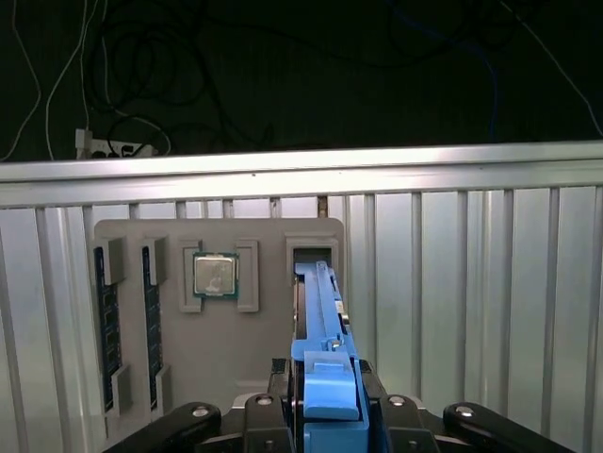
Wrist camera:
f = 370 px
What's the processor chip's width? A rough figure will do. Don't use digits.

three centimetres

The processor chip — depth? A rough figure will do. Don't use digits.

thirty centimetres

